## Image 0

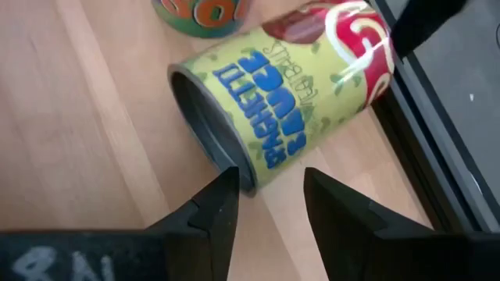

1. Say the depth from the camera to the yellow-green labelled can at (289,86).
The distance from the camera to the yellow-green labelled can at (289,86) comes out to 8.8 centimeters.
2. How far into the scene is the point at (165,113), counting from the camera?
Looking through the camera, the point at (165,113) is about 13.2 centimeters away.
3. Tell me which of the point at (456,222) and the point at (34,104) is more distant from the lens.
In this photo, of the point at (456,222) and the point at (34,104), the more distant one is the point at (456,222).
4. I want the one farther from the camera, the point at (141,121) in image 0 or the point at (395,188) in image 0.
Of the point at (141,121) in image 0 and the point at (395,188) in image 0, the more remote from the camera is the point at (395,188) in image 0.
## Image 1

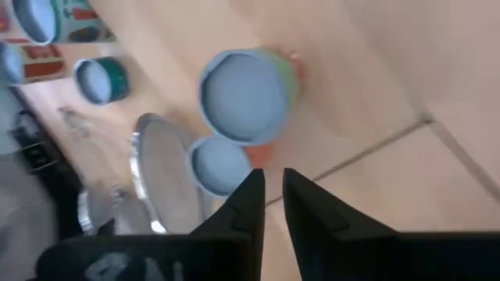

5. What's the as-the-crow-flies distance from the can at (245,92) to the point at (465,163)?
The Euclidean distance from the can at (245,92) to the point at (465,163) measures 21.2 centimeters.
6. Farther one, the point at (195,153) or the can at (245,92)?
Comparing the point at (195,153) with the can at (245,92), the object at greater depth is the point at (195,153).
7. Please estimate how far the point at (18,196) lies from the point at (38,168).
In the real scene, the point at (18,196) and the point at (38,168) are separated by 22.8 centimeters, point to point.
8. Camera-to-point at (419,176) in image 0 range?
The camera is separated from the point at (419,176) in image 0 by 16.3 centimeters.
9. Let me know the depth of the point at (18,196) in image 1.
From the lens, the point at (18,196) in image 1 is about 58.3 centimeters away.
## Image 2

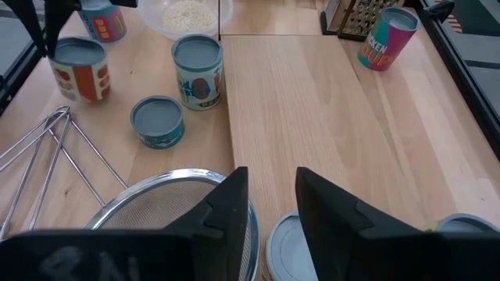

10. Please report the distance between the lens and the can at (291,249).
The distance from the camera to the can at (291,249) comes out to 19.8 centimeters.
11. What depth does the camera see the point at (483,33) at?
Along the camera's viewing axis, the point at (483,33) is 238.7 centimeters out.
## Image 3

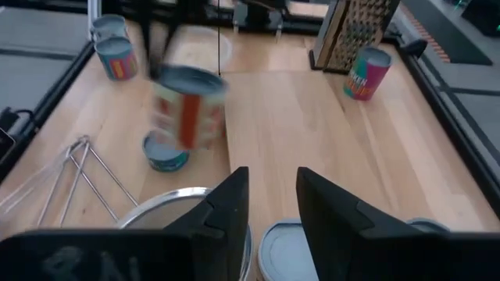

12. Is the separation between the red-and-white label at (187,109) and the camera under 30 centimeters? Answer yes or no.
Yes
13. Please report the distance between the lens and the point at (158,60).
The z-distance from the camera to the point at (158,60) is 20.5 centimeters.
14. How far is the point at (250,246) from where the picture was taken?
The point at (250,246) is at a depth of 26.6 centimeters.
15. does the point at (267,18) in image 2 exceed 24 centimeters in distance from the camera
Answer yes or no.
Yes
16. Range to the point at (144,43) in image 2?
In camera coordinates, the point at (144,43) in image 2 has a depth of 44.1 centimeters.
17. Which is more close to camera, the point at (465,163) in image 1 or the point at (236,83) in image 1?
Of the point at (465,163) in image 1 and the point at (236,83) in image 1, the camera is closer to the point at (236,83) in image 1.
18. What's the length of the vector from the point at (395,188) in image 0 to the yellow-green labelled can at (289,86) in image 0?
In the real scene, the point at (395,188) in image 0 and the yellow-green labelled can at (289,86) in image 0 are separated by 12.0 centimeters, point to point.
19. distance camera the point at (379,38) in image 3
The point at (379,38) in image 3 is at a depth of 50.6 centimeters.
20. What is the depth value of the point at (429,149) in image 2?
The depth of the point at (429,149) in image 2 is 37.6 centimeters.
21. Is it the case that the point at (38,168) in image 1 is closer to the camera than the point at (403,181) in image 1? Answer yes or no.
No
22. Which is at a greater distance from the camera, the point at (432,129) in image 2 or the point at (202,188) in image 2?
Seen from the camera, of the point at (432,129) in image 2 and the point at (202,188) in image 2 the further one is the point at (432,129) in image 2.
